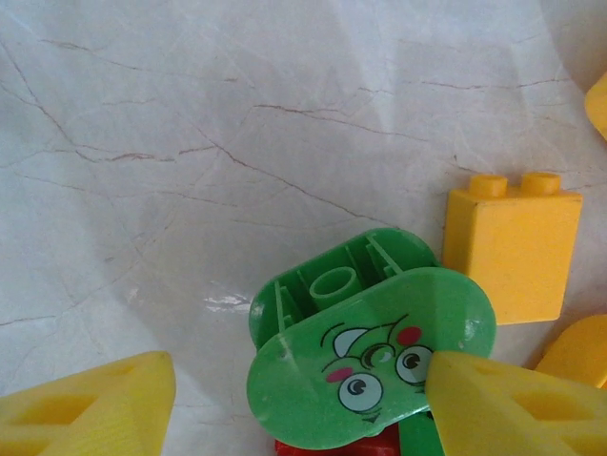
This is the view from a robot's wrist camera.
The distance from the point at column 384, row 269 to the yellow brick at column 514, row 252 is 0.040 meters.
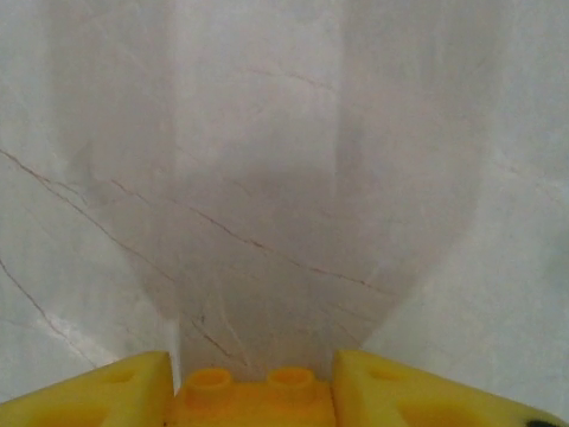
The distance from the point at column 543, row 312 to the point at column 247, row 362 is 0.060 meters.
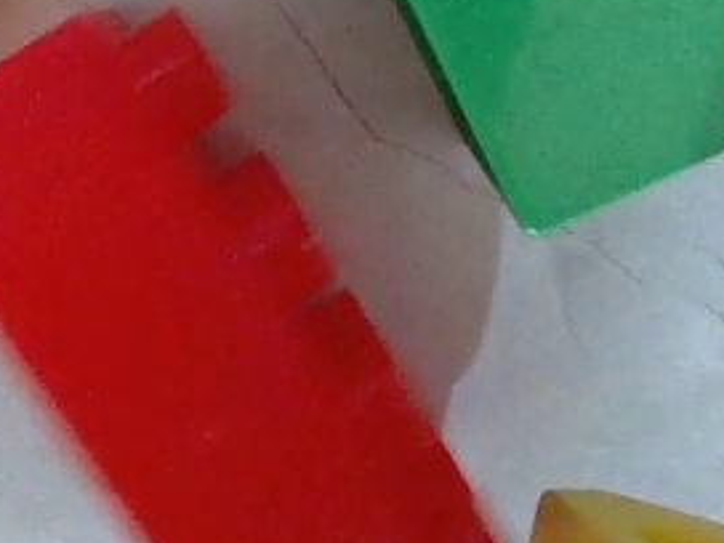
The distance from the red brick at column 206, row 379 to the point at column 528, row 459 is 0.047 meters.
